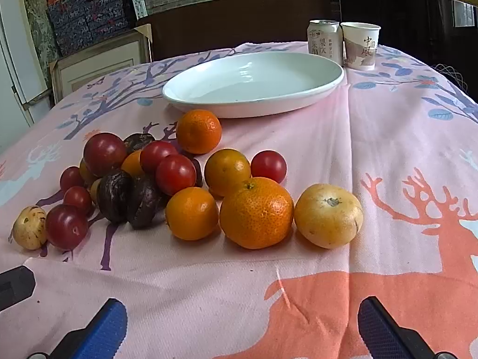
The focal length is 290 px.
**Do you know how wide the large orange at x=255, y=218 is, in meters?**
0.046

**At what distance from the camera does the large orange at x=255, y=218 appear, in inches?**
6.6

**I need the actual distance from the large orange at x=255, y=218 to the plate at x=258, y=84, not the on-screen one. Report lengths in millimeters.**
316

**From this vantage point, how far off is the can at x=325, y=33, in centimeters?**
39.9

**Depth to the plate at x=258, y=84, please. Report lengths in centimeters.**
40.6

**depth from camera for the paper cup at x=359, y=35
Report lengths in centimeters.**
38.2

